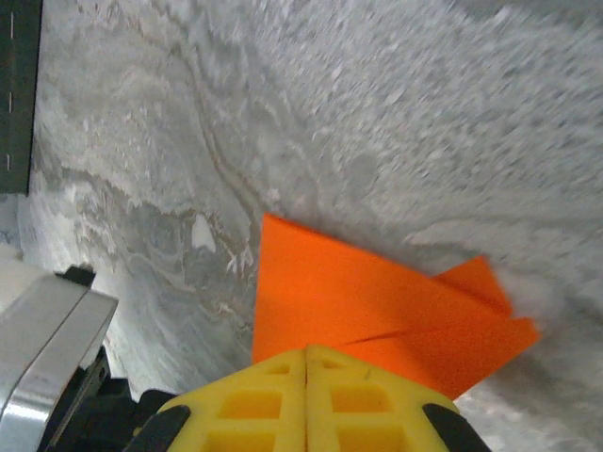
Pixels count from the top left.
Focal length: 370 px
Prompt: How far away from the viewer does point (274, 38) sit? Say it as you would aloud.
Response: thirteen centimetres

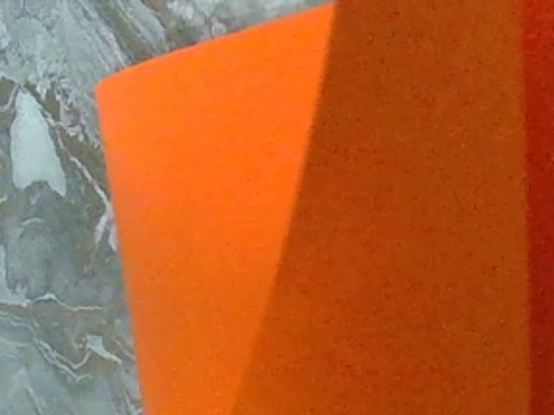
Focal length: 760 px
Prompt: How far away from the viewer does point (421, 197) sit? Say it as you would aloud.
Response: six centimetres

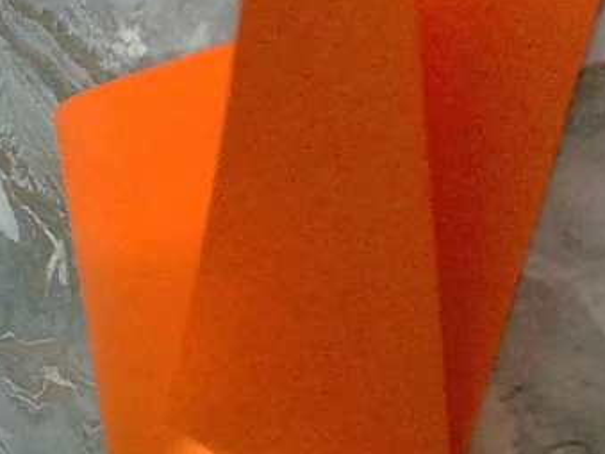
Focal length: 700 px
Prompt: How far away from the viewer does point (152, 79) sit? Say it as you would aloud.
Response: nine centimetres

